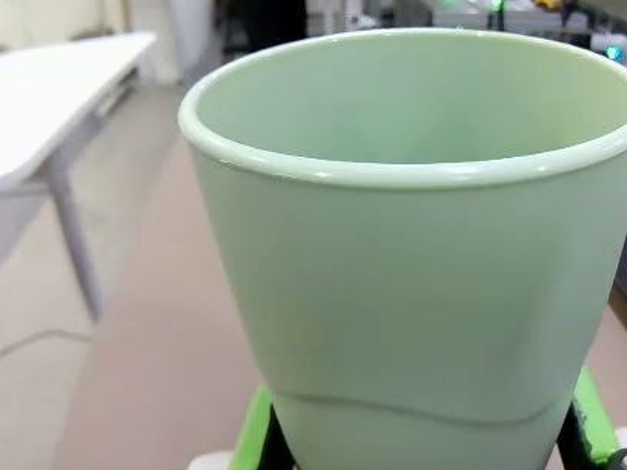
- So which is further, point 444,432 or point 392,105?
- Point 392,105
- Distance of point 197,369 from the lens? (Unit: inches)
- 10.4 inches
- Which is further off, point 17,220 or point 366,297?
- Point 17,220
